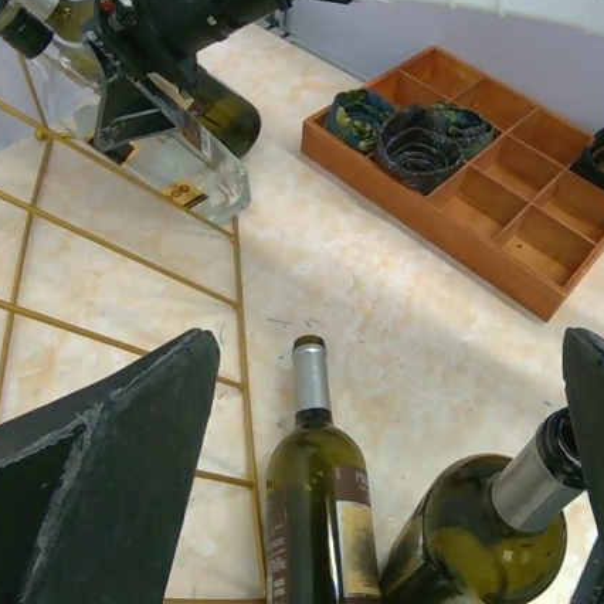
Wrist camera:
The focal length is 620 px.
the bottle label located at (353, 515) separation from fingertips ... 303 millimetres
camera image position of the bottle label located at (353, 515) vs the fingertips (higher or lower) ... lower
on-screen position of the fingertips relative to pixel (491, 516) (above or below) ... above
